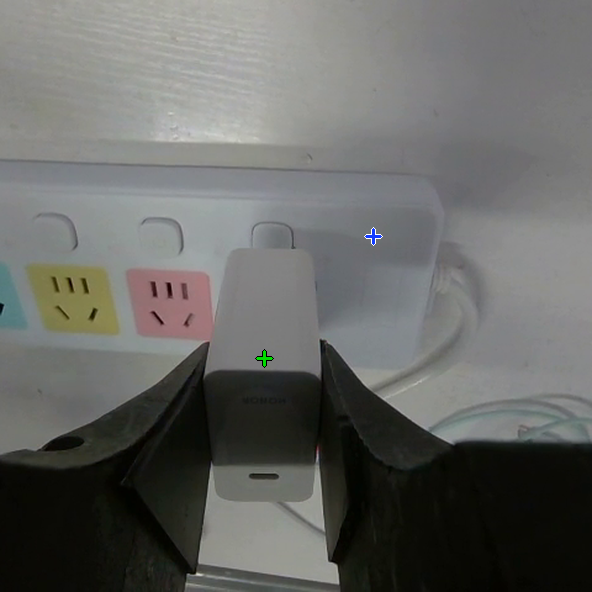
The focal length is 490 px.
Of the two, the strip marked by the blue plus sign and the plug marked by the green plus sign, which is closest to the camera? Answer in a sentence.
That would be the plug.

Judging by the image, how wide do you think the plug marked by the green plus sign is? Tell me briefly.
2.7 cm or so.

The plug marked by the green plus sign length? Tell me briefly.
Best guess, 7.8 cm.

